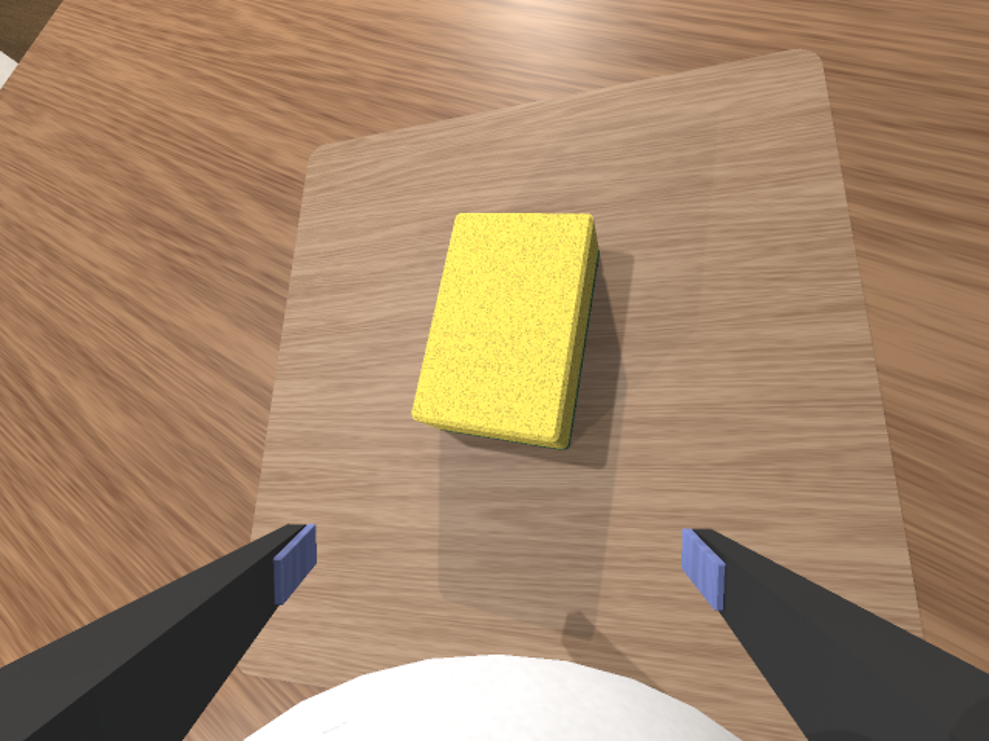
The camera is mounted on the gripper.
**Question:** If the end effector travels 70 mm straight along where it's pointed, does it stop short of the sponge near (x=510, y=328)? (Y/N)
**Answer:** Y

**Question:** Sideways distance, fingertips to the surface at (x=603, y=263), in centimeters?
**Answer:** 5.7 cm right

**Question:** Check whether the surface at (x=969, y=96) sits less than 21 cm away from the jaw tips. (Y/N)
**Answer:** N

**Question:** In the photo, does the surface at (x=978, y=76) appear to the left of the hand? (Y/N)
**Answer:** N

